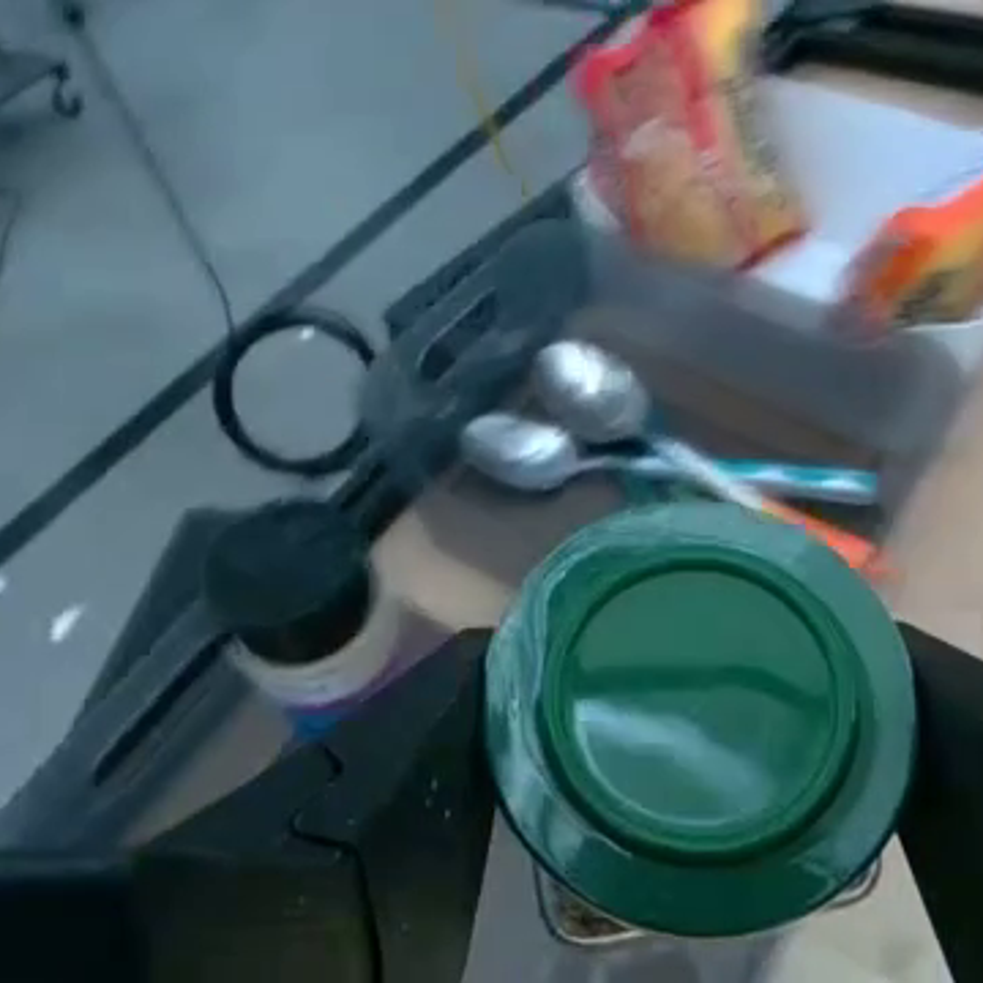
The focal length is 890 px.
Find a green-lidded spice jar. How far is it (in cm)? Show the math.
Position in the image: (700, 686)
Opposite edges: (487, 719), (913, 719)
Apparent size = 913 - 487 = 426 px
Real size ≈ 4.2 cm
Distance = focal length * real size / apparent size = 890 * 4.2 / 426 = 8.8 cm
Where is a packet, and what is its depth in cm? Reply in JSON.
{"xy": [935, 263], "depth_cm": 31.7}
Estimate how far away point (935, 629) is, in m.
0.341
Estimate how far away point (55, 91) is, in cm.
254.6
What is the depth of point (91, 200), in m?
2.222
